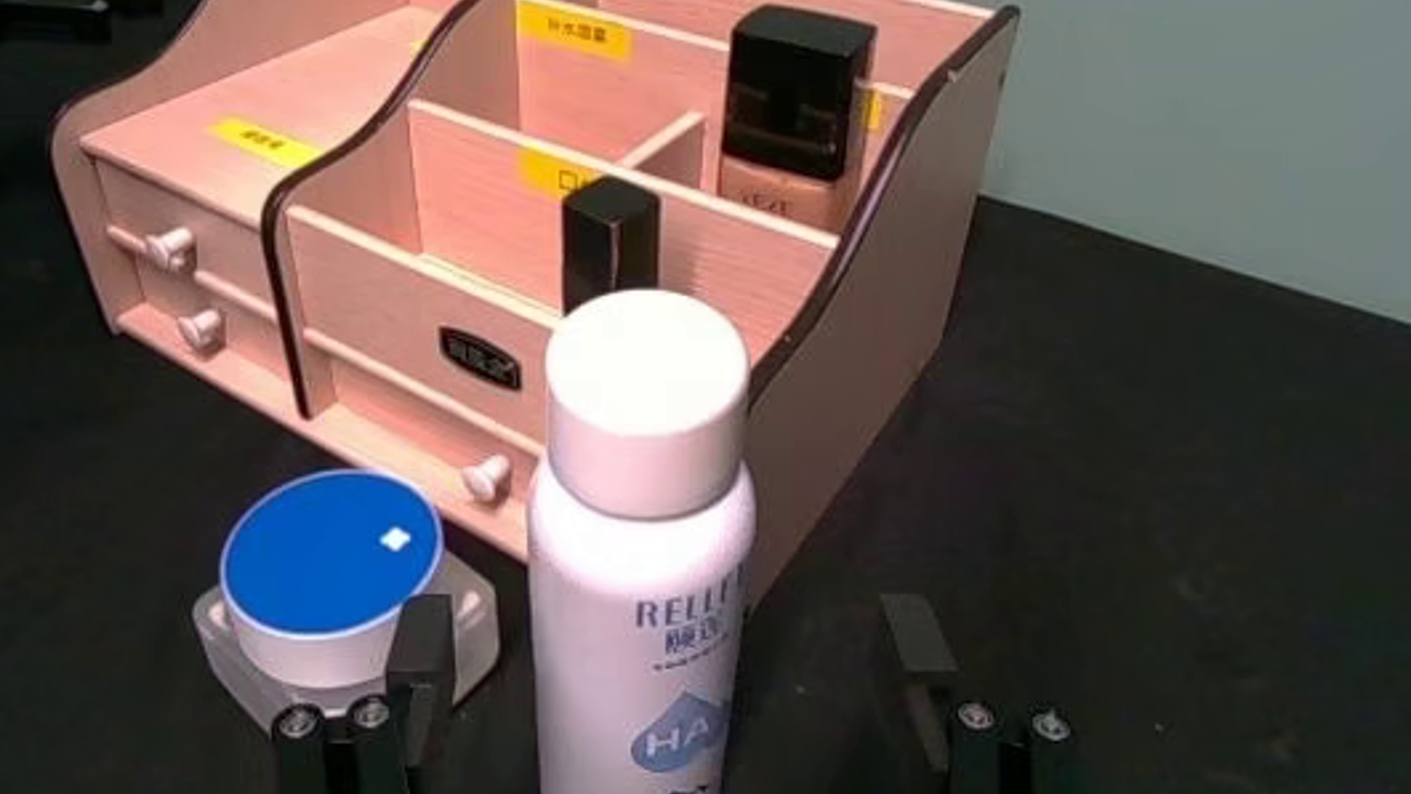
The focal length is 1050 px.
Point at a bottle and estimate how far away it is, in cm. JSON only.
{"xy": [642, 488], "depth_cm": 17.6}
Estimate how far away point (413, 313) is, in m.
0.308
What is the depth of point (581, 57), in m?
0.377
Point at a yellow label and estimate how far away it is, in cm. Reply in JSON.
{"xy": [597, 35], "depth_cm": 36.9}
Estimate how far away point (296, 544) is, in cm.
25.8
